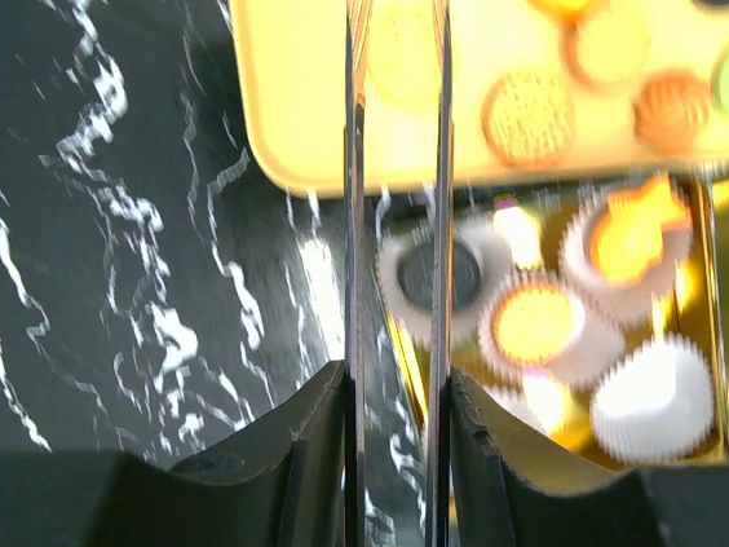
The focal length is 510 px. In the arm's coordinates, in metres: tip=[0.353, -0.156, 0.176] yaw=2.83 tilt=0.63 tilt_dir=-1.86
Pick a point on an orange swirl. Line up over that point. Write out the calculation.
Orange swirl: pixel (671, 109)
Spot straight below the gripper: (406, 289)
Error right in the picture ≈ 0.139 m
Error up in the picture ≈ 0.099 m
Picture right, in the arm's axes = (cos(yaw), sin(yaw)) = (cos(2.83), sin(2.83)) = (-0.952, 0.307)
Picture up, in the arm's axes = (-sin(yaw), cos(yaw)) = (-0.307, -0.952)
Move = error right × picture right + error up × picture up = 0.139 × (-0.952, 0.307) + 0.099 × (-0.307, -0.952) = (-0.163, -0.052) m
Goal = tip + move = (0.353, -0.156) + (-0.163, -0.052) = (0.190, -0.208) m
Distance to move = √((-0.163)² + (-0.052)²) = 0.171 m
Already lined up (within 0.02 m)? 0.171 ≥ 0.02, so no
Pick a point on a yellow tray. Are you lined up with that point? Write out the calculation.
Yellow tray: pixel (290, 44)
Spot straight below the gripper: (406, 289)
Error right in the picture ≈ -0.066 m
Error up in the picture ≈ 0.133 m
Picture right, in the arm's axes = (cos(yaw), sin(yaw)) = (cos(2.83), sin(2.83)) = (-0.952, 0.307)
Picture up, in the arm's axes = (-sin(yaw), cos(yaw)) = (-0.307, -0.952)
Move = error right × picture right + error up × picture up = -0.066 × (-0.952, 0.307) + 0.133 × (-0.307, -0.952) = (0.022, -0.147) m
Goal = tip + move = (0.353, -0.156) + (0.022, -0.147) = (0.375, -0.303) m
Distance to move = √(0.022² + (-0.147)²) = 0.149 m
Lined up (within 0.02 m)? 0.149 ≥ 0.02, so no
